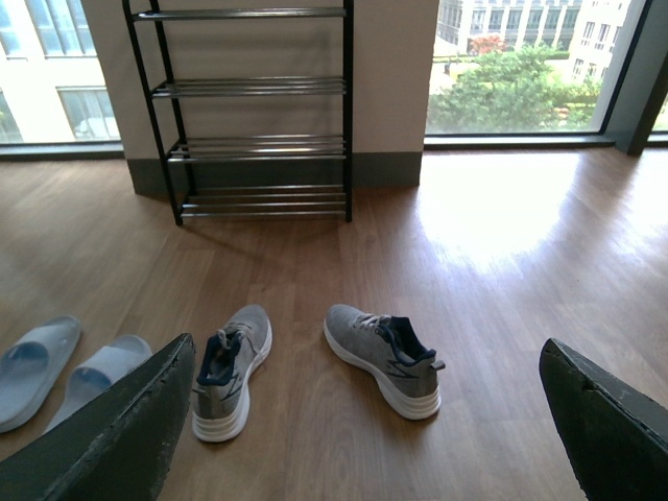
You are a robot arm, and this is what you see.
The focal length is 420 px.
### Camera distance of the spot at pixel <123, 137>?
The spot at pixel <123, 137> sits about 1.291 meters away.

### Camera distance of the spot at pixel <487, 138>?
The spot at pixel <487, 138> sits about 1.712 meters away.

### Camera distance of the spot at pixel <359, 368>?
The spot at pixel <359, 368> sits about 0.731 meters away.

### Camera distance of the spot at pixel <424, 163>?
The spot at pixel <424, 163> sits about 1.580 meters away.

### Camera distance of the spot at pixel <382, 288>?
The spot at pixel <382, 288> sits about 0.916 meters away.

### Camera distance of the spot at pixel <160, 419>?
The spot at pixel <160, 419> sits about 0.081 meters away.

